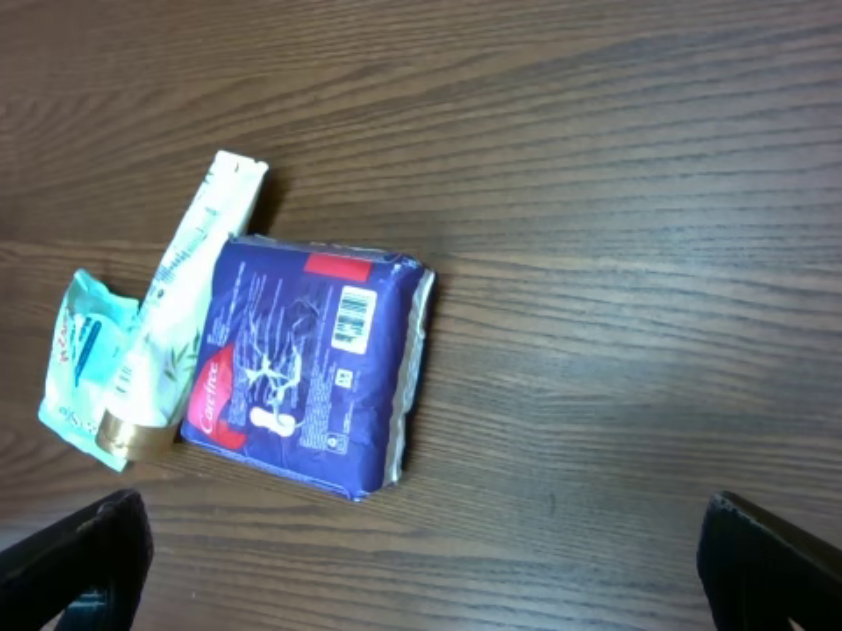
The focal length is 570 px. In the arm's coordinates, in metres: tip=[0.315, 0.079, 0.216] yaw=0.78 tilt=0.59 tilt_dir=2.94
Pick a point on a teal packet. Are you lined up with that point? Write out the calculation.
Teal packet: pixel (97, 316)
Where the gripper would land: (571, 399)
Error right in the image ≈ -0.323 m
Error up in the image ≈ 0.048 m
Image right, in the arm's axes = (cos(yaw), sin(yaw)) = (cos(0.78), sin(0.78)) = (0.711, 0.703)
Image up, in the arm's axes = (-sin(yaw), cos(yaw)) = (-0.703, 0.711)
Move = error right × image right + error up × image up = -0.323 × (0.711, 0.703) + 0.048 × (-0.703, 0.711) = (-0.263, -0.193) m
New position = tip + move = (0.315, 0.079) + (-0.263, -0.193) = (0.052, -0.114) m
Length of the move = √((-0.263)² + (-0.193)²) = 0.326 m
Lined up (within 0.02 m)? 0.326 ≥ 0.02, so no
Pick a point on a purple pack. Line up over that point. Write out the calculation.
Purple pack: pixel (314, 325)
Where the gripper would land: (571, 399)
Error right in the image ≈ -0.124 m
Error up in the image ≈ 0.040 m
Image right, in the arm's axes = (cos(yaw), sin(yaw)) = (cos(0.78), sin(0.78)) = (0.711, 0.703)
Image up, in the arm's axes = (-sin(yaw), cos(yaw)) = (-0.703, 0.711)
Move = error right × image right + error up × image up = -0.124 × (0.711, 0.703) + 0.040 × (-0.703, 0.711) = (-0.116, -0.059) m
New position = tip + move = (0.315, 0.079) + (-0.116, -0.059) = (0.199, 0.020) m
Length of the move = √((-0.116)² + (-0.059)²) = 0.130 m
Lined up before moving (within 0.02 m)? 0.130 ≥ 0.02, so no
